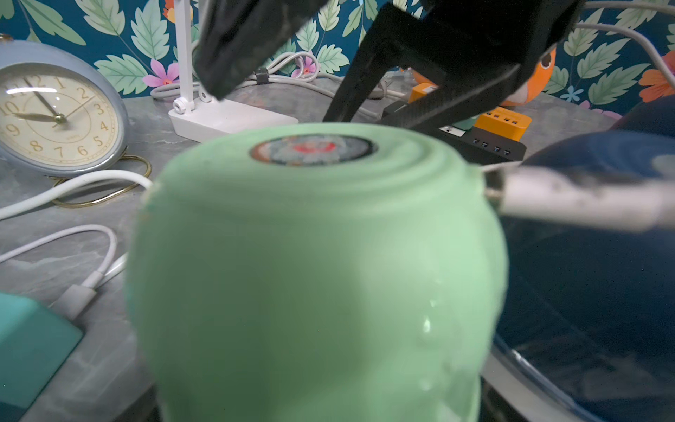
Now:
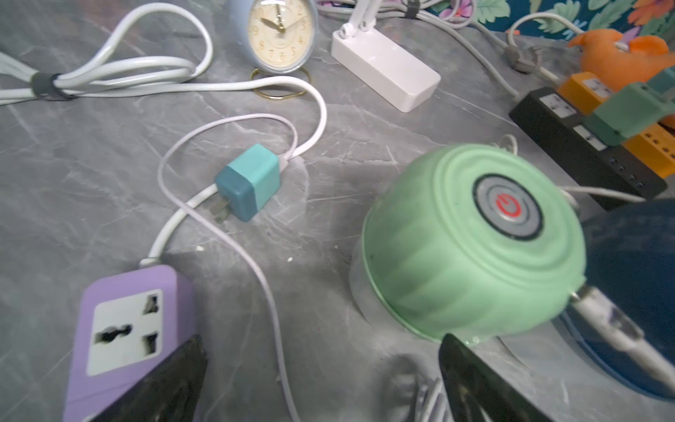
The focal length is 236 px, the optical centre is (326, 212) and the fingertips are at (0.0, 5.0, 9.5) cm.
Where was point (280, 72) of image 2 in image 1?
[83, 170]
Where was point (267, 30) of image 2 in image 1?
[35, 125]
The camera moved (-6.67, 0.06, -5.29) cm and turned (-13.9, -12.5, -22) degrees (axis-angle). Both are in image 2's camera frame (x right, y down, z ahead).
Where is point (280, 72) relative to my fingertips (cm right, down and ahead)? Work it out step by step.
In image 1: (83, 170)
Lens distortion: small
Corrected for the turn = (83, 170) rotated by (13.9, 12.5, 22) degrees = (190, 45)
Parallax in x = 190 − 280 = -90 px
Pixels from centre = 190 − 326 = -136 px
Depth = (focal length × move right − pixels from centre × move ahead) / parallax = (236 × (-6.67) − (-136) × (-5.29)) / (-90) = (-1574.12 − 719.44) / (-90) = -2293.56 / (-90) = 25.5 cm
Right of the camera ≈ -4.9 cm
Down from the camera ≈ -14.2 cm
From the fingertips = (right, down, depth) − fingertips = (-4.9, -14.2, 25.5) − (0.0, 5.0, 9.5) = (-4.9, -19.2, 16.0) cm
Between the fingers? no
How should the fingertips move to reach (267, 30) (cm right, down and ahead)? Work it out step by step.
In image 1: (35, 125)
Lens distortion: small
Corrected for the turn = (35, 125) rotated by (13.9, 12.5, 22) degrees = (161, -15)
Parallax in x = 161 − 267 = -106 px
Pixels from centre = 161 − 326 = -165 px
Depth = (focal length × move right − pixels from centre × move ahead) / parallax = (236 × (-6.67) − (-165) × (-5.29)) / (-106) = (-1574.12 − 872.85) / (-106) = -2446.97 / (-106) = 23.1 cm
Right of the camera ≈ -5.7 cm
Down from the camera ≈ -16.8 cm
From the fingertips = (right, down, depth) − fingertips = (-5.7, -16.8, 23.1) − (0.0, 5.0, 9.5) = (-5.7, -21.8, 13.6) cm
Between the fingers? no
